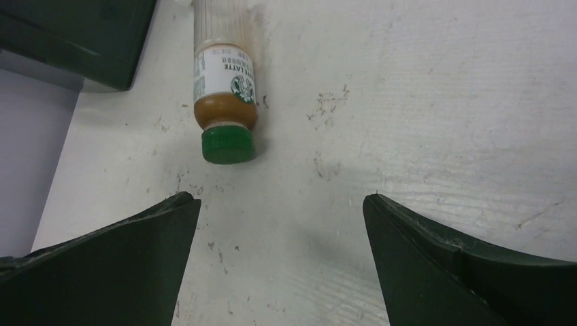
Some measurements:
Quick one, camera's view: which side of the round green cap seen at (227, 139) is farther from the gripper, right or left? left
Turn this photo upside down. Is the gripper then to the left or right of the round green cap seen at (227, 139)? left
